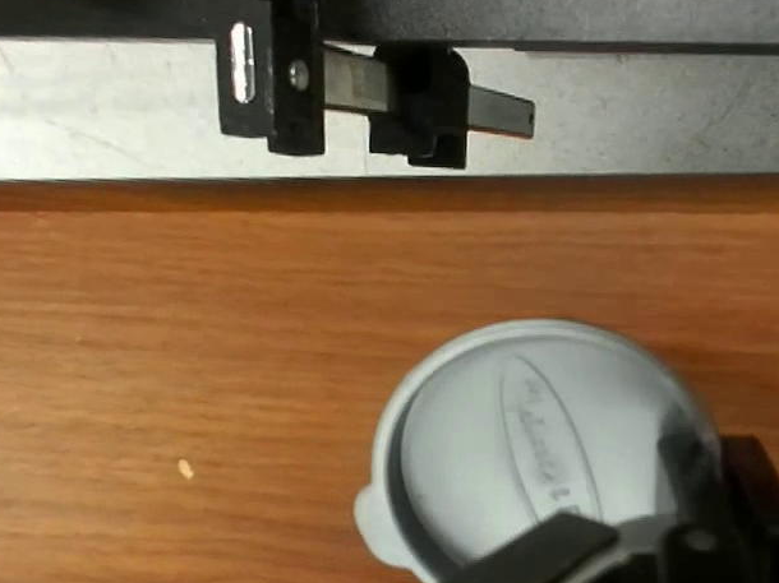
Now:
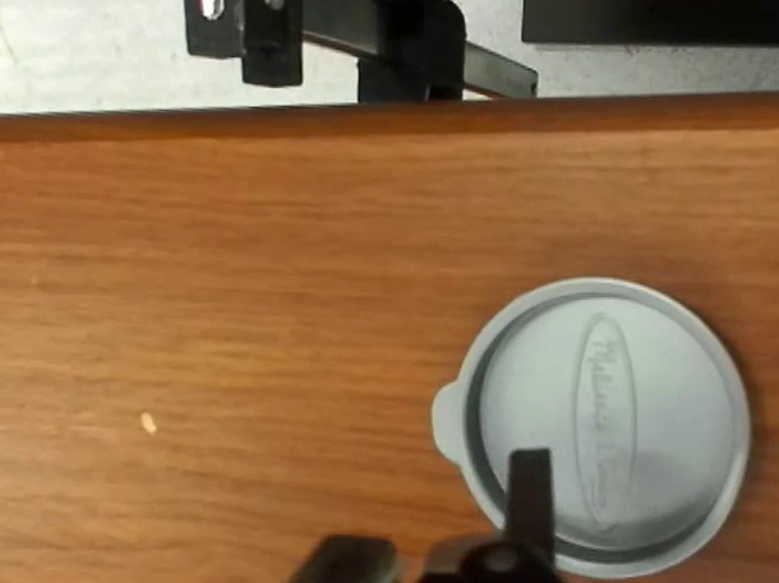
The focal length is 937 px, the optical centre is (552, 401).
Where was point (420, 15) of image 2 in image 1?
[428, 74]
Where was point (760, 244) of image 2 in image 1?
[749, 315]
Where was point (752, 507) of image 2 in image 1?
hidden
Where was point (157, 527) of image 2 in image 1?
[194, 564]
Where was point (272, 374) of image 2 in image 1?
[302, 425]
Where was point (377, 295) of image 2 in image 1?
[399, 355]
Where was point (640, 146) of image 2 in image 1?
[640, 226]
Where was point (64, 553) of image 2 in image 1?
out of view
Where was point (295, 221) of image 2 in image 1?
[323, 287]
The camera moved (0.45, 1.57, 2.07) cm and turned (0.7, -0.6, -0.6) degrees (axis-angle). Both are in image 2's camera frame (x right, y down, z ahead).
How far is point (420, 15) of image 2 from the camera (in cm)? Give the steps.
Match in image 1: (428, 74)
Lens distortion: small
With the camera's turn undone = (428, 74) rotated by (-0.7, 0.6, 0.6) degrees = (442, 86)
Shift in y = 86 − 15 = 71 px
Pixels from centre = 86 − 401 = -315 px
Depth = (focal length × move down − pixels from centre × move ahead) / shift = (937 × 1.57 − (-315) × 2.07) / 71 = (1471.09 − (-652.05)) / 71 = 2123.14 / 71 = 29.9 cm
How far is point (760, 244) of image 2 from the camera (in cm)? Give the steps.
Match in image 1: (749, 315)
Lens distortion: small
With the camera's turn undone = (749, 315) rotated by (-0.7, 0.6, 0.6) degrees = (760, 328)
Shift in y = 328 − 244 = 84 px
Pixels from centre = 328 − 401 = -73 px
Depth = (focal length × move down − pixels from centre × move ahead) / shift = (937 × 1.57 − (-73) × 2.07) / 84 = (1471.09 − (-151.11)) / 84 = 1622.2 / 84 = 19.3 cm
